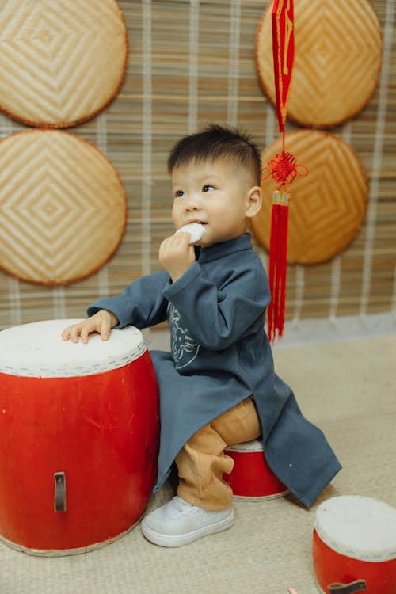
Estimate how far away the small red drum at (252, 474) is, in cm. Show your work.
Edges: (224, 479), (278, 479)
Actual span ≈ 10.1 cm
Apparent span = 278 - 224 = 54 px
Focal length ≈ 570 px
Distance = focal length · actual span / apparent span = 570 · 10.1 / 54 = 106.6 cm
